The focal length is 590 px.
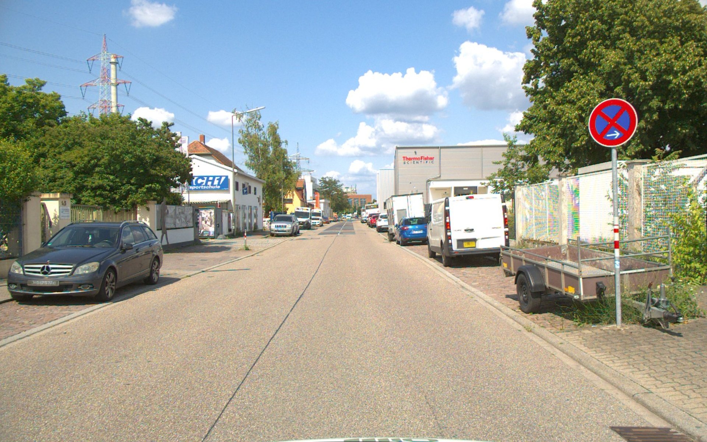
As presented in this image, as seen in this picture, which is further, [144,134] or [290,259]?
[144,134]

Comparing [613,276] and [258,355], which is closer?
[258,355]

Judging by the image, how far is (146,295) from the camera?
12.0 m

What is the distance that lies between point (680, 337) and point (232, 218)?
3697cm

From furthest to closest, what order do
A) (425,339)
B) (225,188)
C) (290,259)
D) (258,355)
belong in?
1. (225,188)
2. (290,259)
3. (425,339)
4. (258,355)

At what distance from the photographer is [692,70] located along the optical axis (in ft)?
79.9

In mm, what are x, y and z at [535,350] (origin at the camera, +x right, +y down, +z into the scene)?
(2071, 1486, 6987)

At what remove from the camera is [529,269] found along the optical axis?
9226mm

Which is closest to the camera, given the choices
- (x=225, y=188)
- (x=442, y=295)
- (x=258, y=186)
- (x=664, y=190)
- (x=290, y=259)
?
(x=442, y=295)

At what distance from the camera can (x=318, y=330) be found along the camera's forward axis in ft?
26.2

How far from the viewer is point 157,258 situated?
14.3 metres

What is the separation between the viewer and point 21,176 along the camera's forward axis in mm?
14973

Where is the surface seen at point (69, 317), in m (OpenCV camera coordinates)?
(-4.65, 1.52, 9.53)

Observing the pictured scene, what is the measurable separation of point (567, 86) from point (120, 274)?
2222 centimetres

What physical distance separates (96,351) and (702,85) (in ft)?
83.0

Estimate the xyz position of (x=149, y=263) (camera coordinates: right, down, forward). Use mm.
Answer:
(-4750, 1005, 13452)

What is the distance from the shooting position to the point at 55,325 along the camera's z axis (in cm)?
904

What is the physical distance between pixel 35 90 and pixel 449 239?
24.9m

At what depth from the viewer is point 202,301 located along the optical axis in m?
11.0

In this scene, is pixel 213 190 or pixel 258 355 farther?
pixel 213 190

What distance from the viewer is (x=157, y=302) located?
36.3 ft

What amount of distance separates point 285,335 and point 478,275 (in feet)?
26.6

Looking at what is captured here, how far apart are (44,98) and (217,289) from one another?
77.2 feet
